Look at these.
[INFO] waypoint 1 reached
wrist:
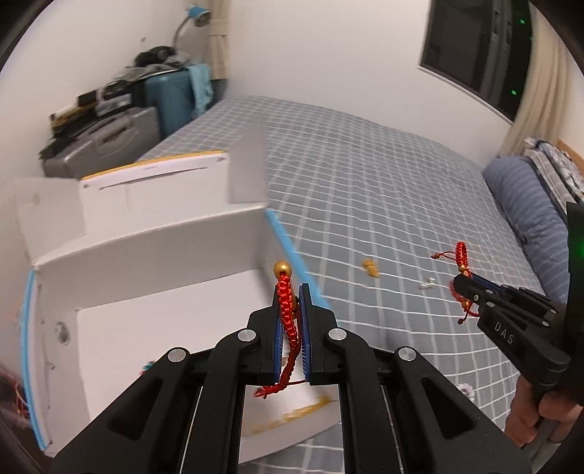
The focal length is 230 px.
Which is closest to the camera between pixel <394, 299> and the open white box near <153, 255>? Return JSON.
{"estimate": "open white box near <153, 255>"}
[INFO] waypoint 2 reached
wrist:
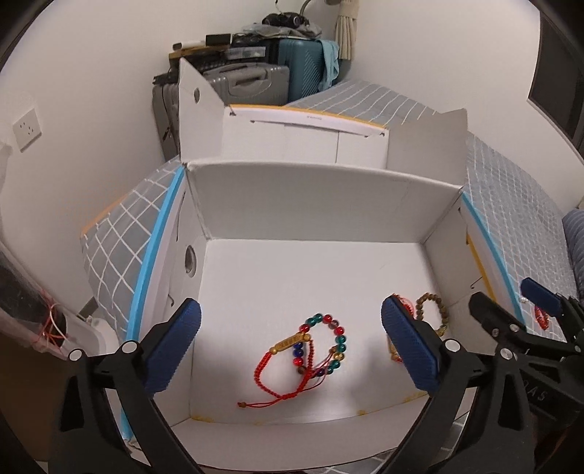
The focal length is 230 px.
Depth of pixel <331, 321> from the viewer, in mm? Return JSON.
{"estimate_mm": 231}
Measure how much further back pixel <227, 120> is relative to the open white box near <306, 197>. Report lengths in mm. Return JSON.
{"estimate_mm": 137}
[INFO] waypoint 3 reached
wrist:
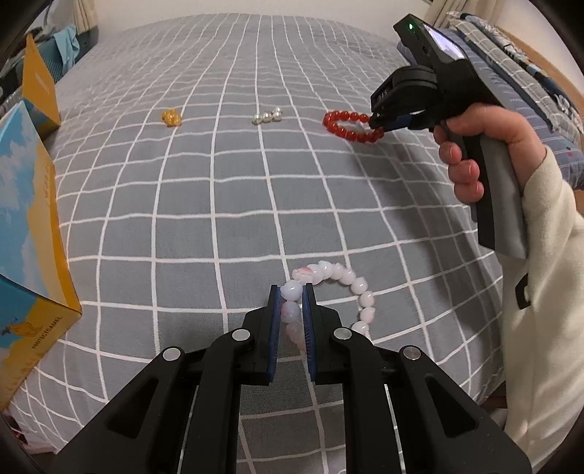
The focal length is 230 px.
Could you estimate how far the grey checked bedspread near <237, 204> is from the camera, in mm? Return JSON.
{"estimate_mm": 175}
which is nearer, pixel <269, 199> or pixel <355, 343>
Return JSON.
{"estimate": "pixel <355, 343>"}
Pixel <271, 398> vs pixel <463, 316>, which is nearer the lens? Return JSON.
{"estimate": "pixel <271, 398>"}
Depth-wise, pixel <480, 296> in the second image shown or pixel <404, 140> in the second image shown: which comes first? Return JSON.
{"estimate": "pixel <480, 296> in the second image shown"}
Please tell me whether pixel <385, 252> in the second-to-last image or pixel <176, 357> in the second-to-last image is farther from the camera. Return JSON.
{"estimate": "pixel <385, 252> in the second-to-last image"}
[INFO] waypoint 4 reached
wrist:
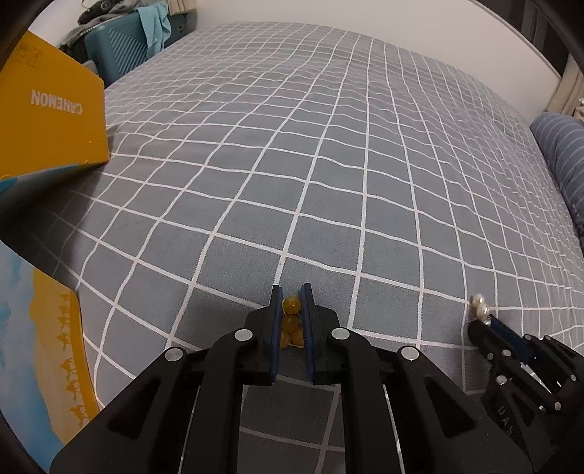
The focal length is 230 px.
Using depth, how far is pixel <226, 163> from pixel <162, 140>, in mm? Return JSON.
{"estimate_mm": 105}
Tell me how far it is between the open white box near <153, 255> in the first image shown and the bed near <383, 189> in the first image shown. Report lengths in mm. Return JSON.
{"estimate_mm": 605}
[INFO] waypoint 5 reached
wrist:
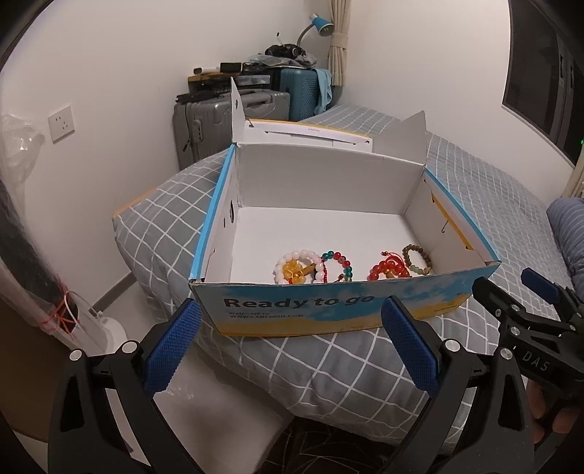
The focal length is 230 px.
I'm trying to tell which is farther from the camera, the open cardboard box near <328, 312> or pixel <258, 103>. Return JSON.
{"estimate": "pixel <258, 103>"}
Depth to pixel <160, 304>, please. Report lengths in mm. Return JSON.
{"estimate_mm": 332}
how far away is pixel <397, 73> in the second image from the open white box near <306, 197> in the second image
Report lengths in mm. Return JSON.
{"estimate_mm": 1135}
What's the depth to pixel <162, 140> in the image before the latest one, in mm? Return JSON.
{"estimate_mm": 218}
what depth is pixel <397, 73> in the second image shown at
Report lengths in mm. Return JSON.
{"estimate_mm": 820}
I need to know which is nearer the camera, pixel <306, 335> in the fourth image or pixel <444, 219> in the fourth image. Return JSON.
{"estimate": "pixel <306, 335> in the fourth image"}
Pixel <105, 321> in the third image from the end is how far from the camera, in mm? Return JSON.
{"estimate_mm": 109}
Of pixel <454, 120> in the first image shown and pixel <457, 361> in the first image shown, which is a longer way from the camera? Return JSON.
{"estimate": "pixel <454, 120> in the first image shown"}
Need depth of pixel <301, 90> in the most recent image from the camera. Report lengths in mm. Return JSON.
{"estimate_mm": 866}
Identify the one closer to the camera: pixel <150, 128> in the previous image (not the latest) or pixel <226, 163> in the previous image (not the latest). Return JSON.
{"estimate": "pixel <226, 163> in the previous image (not the latest)"}
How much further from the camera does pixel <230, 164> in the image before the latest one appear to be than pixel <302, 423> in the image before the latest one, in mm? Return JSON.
{"estimate_mm": 103}
